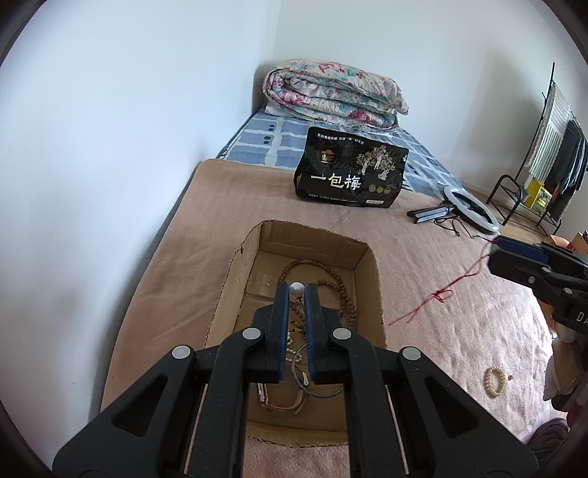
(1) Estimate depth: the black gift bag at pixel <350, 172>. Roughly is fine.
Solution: 18 in
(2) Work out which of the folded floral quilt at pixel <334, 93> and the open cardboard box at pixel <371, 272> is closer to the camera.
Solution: The open cardboard box
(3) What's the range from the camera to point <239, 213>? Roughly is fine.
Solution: 16 in
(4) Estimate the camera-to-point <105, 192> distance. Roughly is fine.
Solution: 8 in
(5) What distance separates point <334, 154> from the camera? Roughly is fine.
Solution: 17 in
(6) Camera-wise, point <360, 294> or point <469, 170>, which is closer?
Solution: Point <360, 294>
